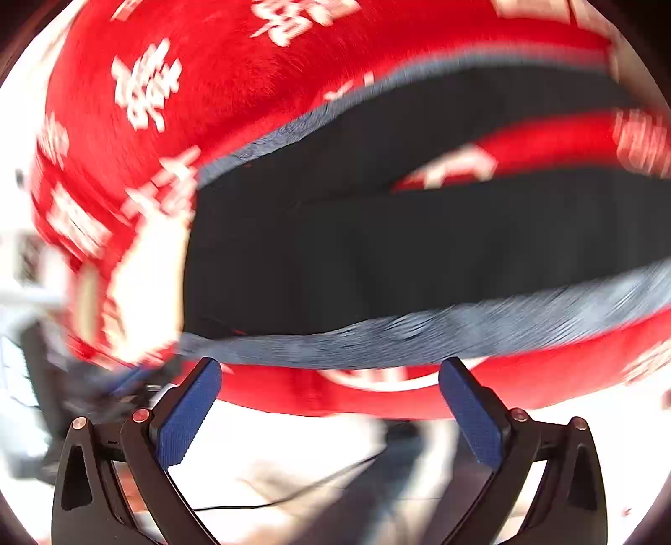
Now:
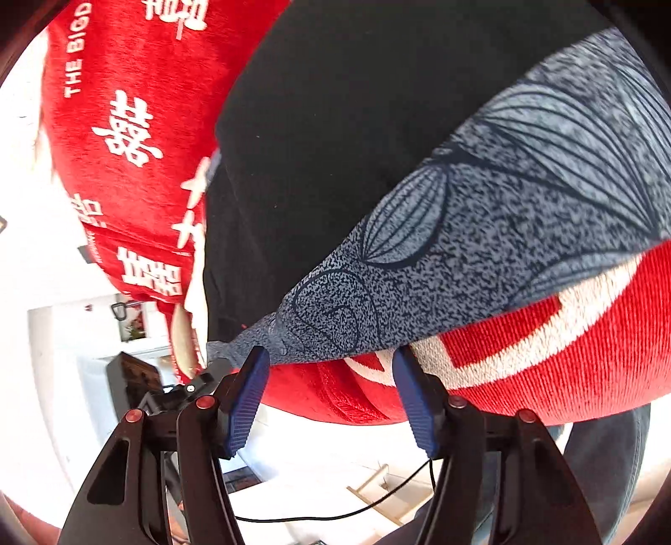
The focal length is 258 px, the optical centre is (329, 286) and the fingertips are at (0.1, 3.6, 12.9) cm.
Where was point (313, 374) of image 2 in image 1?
[291, 376]
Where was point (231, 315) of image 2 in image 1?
[217, 317]
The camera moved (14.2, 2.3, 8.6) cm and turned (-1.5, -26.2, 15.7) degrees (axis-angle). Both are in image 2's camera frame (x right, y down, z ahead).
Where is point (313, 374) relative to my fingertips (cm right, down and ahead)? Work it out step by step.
In image 1: (291, 376)
Lens distortion: small
With the camera's turn undone = (291, 376) rotated by (1.5, 26.2, -15.7) degrees = (437, 364)
Parallax in x = 437 - 313 = 124 px
Pixels from centre = 437 - 329 = 108 px
Depth = (focal length × move right - pixels from centre × move ahead) / parallax = (258 × 14.2 - 108 × 8.6) / 124 = (3663.6 - 928.8) / 124 = 2734.8 / 124 = 22.1 cm
Right of the camera ≈ -1.5 cm
Down from the camera ≈ 7.9 cm
From the fingertips = (right, down, depth) - fingertips = (-1.5, 7.9, 22.1) - (0.1, 3.6, 12.9) = (-1.6, 4.3, 9.2) cm
Between the fingers? no
